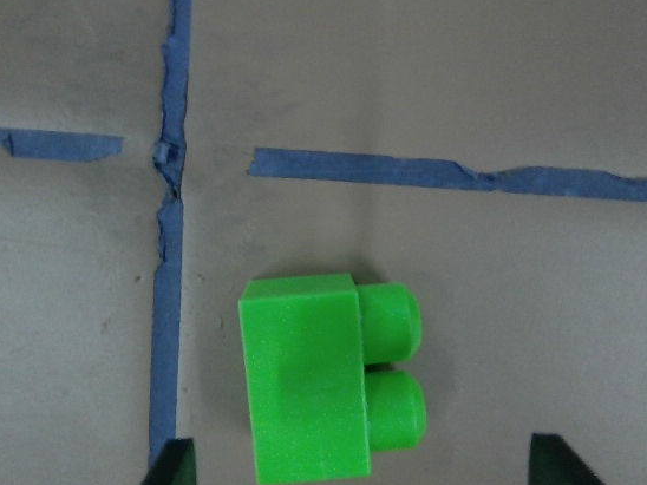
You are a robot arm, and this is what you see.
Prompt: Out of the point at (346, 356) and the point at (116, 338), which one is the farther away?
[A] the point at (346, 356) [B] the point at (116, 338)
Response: B

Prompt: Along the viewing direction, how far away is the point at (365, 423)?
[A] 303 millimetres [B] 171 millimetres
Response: B

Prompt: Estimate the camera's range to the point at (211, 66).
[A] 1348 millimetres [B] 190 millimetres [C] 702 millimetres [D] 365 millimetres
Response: B

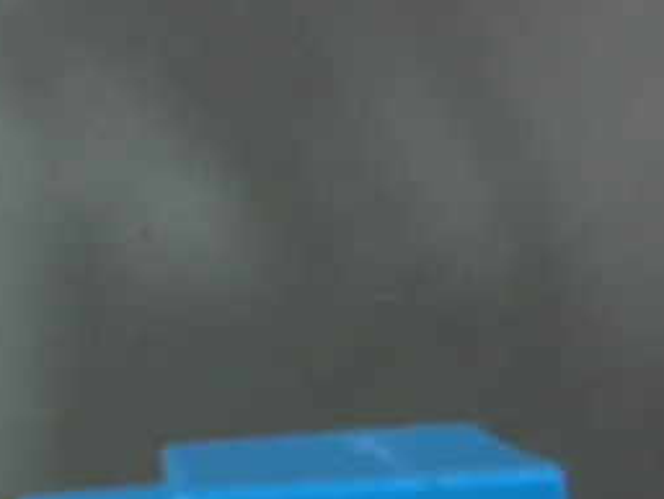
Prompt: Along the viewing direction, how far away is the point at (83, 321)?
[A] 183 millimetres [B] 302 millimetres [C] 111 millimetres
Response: A

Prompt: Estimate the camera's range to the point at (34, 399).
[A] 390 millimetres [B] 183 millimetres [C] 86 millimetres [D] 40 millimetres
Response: B

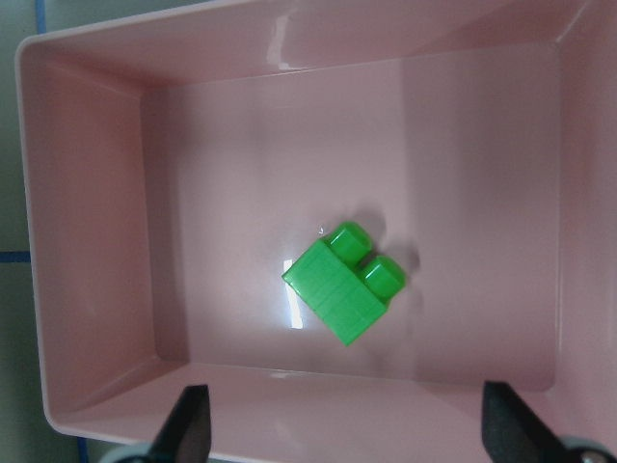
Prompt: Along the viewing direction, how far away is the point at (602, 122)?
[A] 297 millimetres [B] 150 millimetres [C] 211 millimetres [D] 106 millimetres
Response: C

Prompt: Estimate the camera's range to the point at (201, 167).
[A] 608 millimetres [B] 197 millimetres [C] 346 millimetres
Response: C

